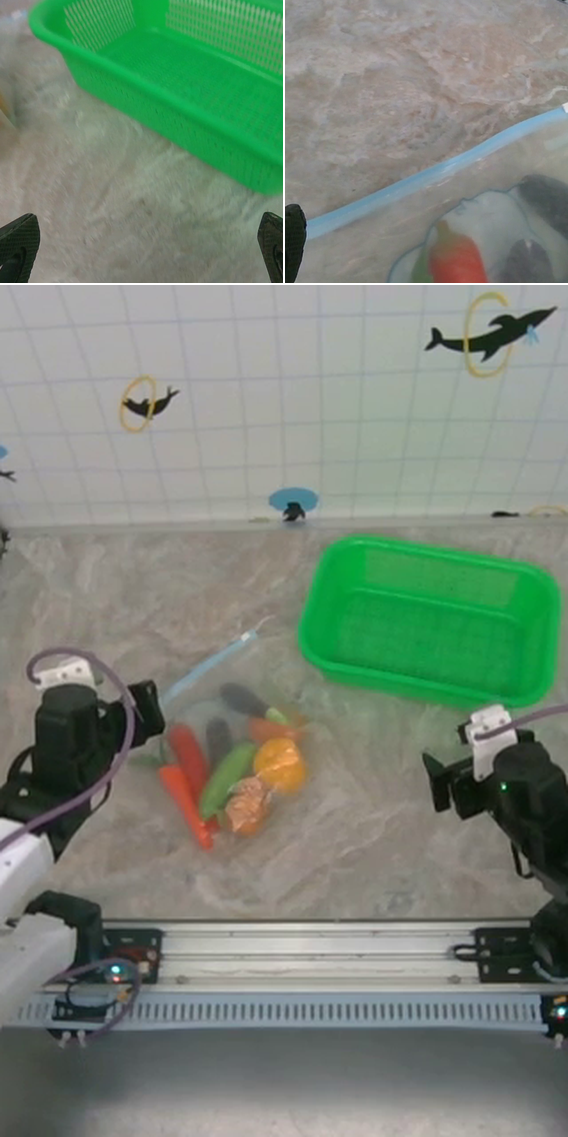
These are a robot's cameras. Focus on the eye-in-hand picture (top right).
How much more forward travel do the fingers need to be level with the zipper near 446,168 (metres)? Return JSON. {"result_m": 0.157}
